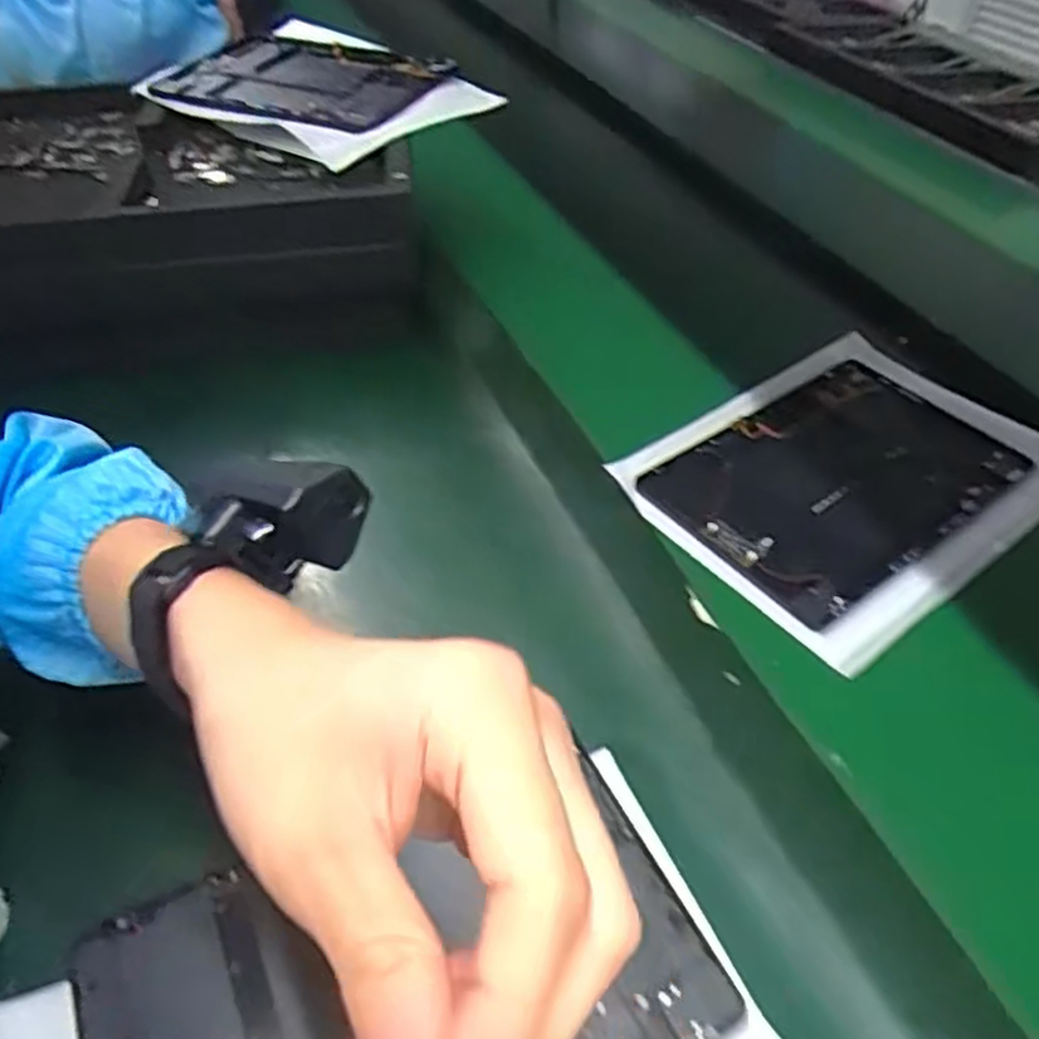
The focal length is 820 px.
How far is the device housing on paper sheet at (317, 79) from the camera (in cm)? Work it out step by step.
Endpoints: (146, 90), (453, 66)
True size ≈ 28.0 cm
Size in the image = sqrt((453 - 146)^2 + (90 - 66)^2) = 308 px
Depth = focal length * true size / size in the image = 820 * 28.0 / 308 = 74.5 cm
